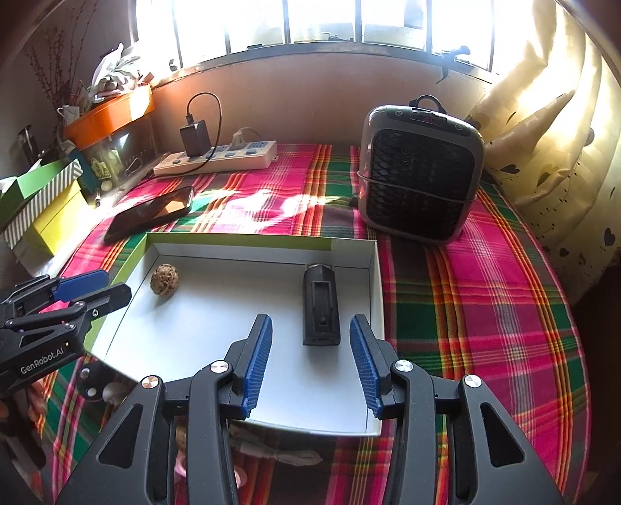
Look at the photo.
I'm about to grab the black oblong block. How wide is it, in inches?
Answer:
1.0
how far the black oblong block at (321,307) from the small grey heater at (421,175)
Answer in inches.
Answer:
5.5
